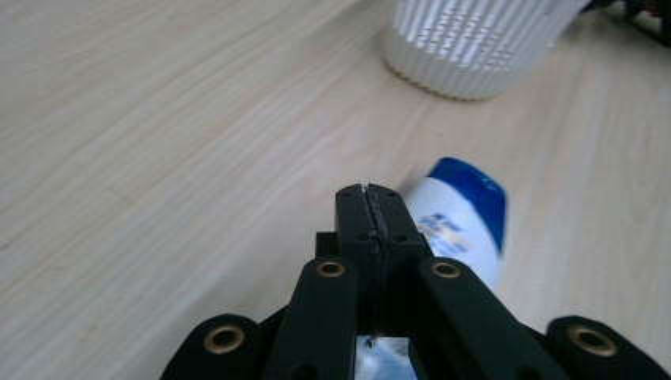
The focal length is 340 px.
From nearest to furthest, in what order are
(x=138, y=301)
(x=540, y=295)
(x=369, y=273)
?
(x=369, y=273) → (x=138, y=301) → (x=540, y=295)

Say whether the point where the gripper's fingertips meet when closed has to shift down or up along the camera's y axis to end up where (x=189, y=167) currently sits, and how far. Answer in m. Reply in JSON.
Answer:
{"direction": "up", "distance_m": 0.020}

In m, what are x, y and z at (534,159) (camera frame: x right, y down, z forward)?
(0.138, -0.022, 0.237)

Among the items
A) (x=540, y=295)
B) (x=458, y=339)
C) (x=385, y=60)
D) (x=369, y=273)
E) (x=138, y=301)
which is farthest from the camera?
(x=385, y=60)

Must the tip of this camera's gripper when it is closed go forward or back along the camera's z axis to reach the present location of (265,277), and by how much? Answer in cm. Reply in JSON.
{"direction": "forward", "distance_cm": 5.3}

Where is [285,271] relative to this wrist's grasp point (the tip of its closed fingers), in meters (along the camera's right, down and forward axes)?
(-0.034, 0.033, 0.056)

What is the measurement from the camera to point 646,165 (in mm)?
251

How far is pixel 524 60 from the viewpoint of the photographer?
0.743ft

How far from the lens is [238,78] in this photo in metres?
0.232

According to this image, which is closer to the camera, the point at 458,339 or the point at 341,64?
the point at 458,339

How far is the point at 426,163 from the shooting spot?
21.9cm

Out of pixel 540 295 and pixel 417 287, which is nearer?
pixel 417 287

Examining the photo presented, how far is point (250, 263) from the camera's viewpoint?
0.169m

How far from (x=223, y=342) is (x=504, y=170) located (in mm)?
218

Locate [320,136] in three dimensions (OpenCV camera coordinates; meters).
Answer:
(-0.010, -0.034, 0.217)

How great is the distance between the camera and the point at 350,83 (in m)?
0.247

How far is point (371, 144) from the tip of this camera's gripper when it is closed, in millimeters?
113

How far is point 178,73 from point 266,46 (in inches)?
2.62

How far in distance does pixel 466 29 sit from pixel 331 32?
111 millimetres

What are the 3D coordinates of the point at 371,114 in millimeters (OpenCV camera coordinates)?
(24, -51, 234)

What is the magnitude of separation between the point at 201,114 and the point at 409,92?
0.474 feet

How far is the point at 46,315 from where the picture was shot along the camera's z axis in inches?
5.67

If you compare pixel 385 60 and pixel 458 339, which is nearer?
pixel 458 339

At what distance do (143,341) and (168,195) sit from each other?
0.071 m

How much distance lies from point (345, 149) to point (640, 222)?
0.198 m

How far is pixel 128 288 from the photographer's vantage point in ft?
0.506

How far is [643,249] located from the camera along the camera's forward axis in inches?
8.31
